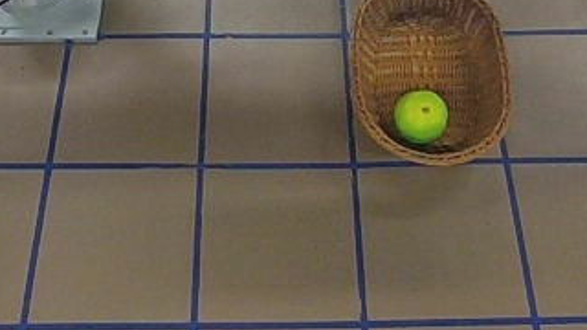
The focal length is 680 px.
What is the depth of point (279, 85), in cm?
113.1
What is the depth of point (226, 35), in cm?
118.2
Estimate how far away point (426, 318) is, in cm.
94.9
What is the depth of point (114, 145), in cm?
108.3
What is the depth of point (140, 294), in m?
0.97
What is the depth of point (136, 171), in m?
1.06
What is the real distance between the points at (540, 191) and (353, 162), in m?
0.29
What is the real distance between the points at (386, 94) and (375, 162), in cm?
11.6
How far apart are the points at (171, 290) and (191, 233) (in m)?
0.09
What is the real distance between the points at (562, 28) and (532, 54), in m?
0.08
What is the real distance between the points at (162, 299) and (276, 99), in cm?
35.8
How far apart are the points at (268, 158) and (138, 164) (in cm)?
20.5
